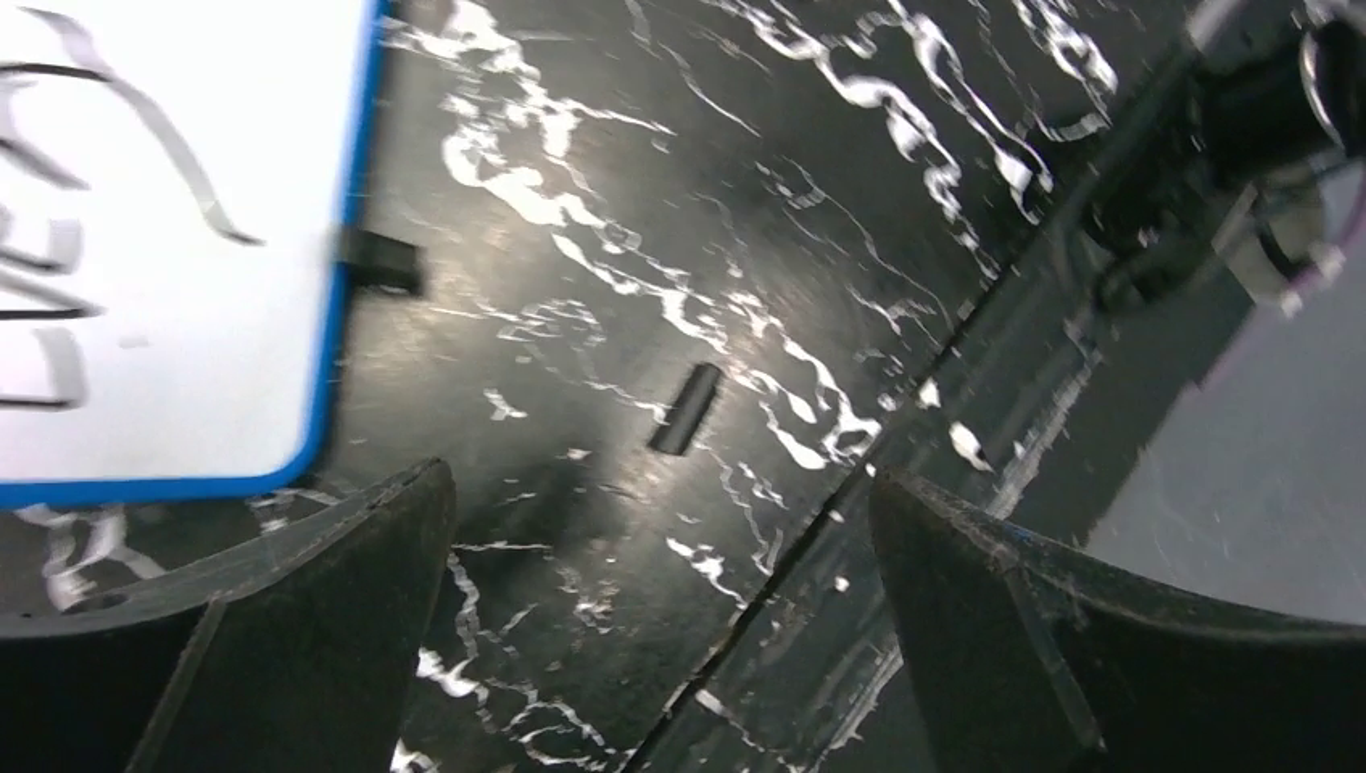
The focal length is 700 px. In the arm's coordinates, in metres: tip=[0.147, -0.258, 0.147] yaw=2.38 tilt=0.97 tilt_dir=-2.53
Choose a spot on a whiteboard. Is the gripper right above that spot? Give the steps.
Whiteboard: at (182, 160)
Where the gripper would land: (567, 457)
Offset right in the image ≈ -0.115 m
Offset up in the image ≈ 0.082 m
Image right, in the arm's axes = (cos(yaw), sin(yaw)) = (cos(2.38), sin(2.38)) = (-0.724, 0.690)
Image up, in the arm's axes = (-sin(yaw), cos(yaw)) = (-0.690, -0.724)
Move = offset right × image right + offset up × image up = -0.115 × (-0.724, 0.690) + 0.082 × (-0.690, -0.724) = (0.027, -0.139) m
New position = tip + move = (0.147, -0.258) + (0.027, -0.139) = (0.174, -0.397) m
Distance to move = √(0.027² + (-0.139)²) = 0.142 m
Lined up (within 0.02 m)? 0.142 ≥ 0.02, so no
